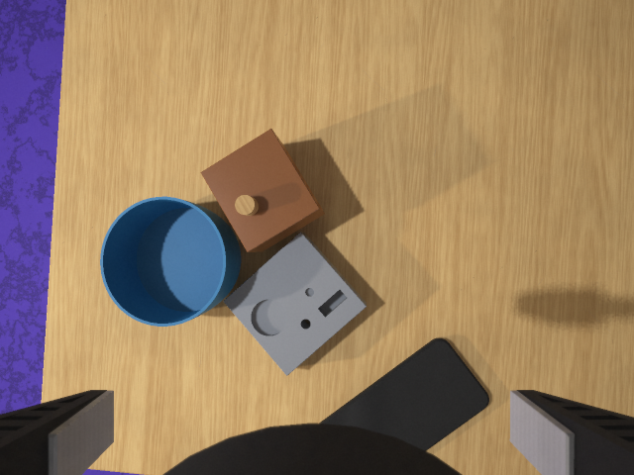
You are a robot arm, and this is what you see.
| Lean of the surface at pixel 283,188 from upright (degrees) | 90° |
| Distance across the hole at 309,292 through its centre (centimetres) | 0.7 cm |
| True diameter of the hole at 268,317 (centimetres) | 3.2 cm |
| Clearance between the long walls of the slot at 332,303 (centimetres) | 1.0 cm |
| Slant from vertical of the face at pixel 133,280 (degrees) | 5° |
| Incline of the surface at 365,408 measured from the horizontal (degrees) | 0° |
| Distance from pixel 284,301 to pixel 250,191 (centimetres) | 9.9 cm |
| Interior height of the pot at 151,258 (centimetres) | 5.3 cm |
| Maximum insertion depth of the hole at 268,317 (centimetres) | 0.6 cm |
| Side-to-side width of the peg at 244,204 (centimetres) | 1.5 cm |
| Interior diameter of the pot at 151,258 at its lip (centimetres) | 10.0 cm |
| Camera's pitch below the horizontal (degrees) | 85° |
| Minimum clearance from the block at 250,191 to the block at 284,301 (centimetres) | 0.5 cm |
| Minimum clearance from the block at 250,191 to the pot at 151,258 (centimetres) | 1.1 cm |
